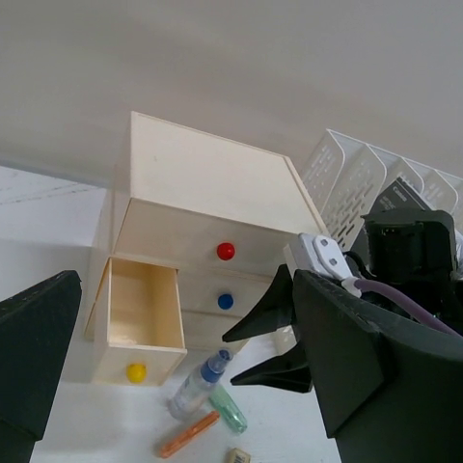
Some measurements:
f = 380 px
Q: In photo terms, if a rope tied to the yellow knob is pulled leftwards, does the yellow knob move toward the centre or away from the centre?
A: away from the centre
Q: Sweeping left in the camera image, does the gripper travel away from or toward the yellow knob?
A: toward
